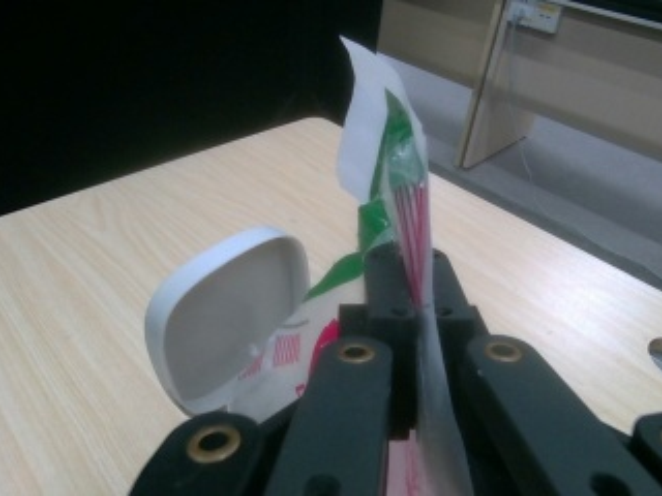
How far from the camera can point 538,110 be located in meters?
1.59

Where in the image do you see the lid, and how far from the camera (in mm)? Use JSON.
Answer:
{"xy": [226, 311], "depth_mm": 184}

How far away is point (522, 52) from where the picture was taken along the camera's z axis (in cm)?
152.1

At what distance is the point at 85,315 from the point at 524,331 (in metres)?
0.36

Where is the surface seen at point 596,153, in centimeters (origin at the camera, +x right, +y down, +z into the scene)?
(129.8, -46.0, 211.0)

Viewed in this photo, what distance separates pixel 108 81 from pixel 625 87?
145.1 cm

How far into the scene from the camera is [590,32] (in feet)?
4.41

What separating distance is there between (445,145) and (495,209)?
61.90 inches

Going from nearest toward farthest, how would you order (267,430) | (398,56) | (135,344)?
(267,430)
(135,344)
(398,56)

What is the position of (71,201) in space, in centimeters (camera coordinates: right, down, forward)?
(-26.9, -4.8, 48.3)

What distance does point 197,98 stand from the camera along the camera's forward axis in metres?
1.07

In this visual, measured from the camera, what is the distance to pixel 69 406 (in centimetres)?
31.2

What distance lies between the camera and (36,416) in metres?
0.30

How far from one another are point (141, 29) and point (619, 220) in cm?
173.1

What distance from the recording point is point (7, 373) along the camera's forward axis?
1.077ft

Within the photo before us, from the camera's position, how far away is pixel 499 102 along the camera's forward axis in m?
1.75

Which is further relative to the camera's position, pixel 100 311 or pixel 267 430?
pixel 100 311

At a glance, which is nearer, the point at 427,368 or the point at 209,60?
the point at 427,368
